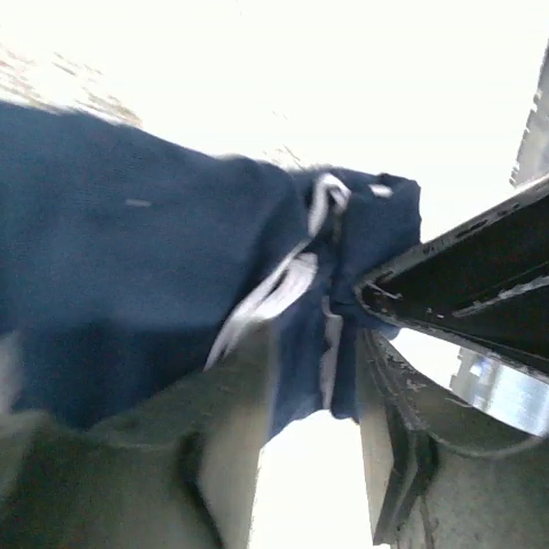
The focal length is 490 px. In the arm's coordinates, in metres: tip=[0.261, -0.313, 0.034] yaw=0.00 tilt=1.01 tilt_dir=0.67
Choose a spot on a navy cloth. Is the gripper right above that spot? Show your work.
Navy cloth: at (116, 233)
Spot straight below the gripper: (287, 332)
Offset right in the picture ~ -0.050 m
Offset up in the picture ~ 0.040 m
Picture right, in the arm's axes = (cos(yaw), sin(yaw)) = (cos(0.00), sin(0.00)) = (1.000, 0.000)
Picture up, in the arm's axes = (-sin(yaw), cos(yaw)) = (0.000, 1.000)
Move = offset right * picture right + offset up * picture up = -0.050 * (1.000, 0.000) + 0.040 * (0.000, 1.000) = (-0.050, 0.040) m
Goal = tip + move = (0.261, -0.313) + (-0.050, 0.040) = (0.211, -0.273) m
Distance to move = sqrt((-0.050)**2 + 0.040**2) = 0.064 m
Lined up (within 0.02 m)? 0.064 >= 0.02, so no
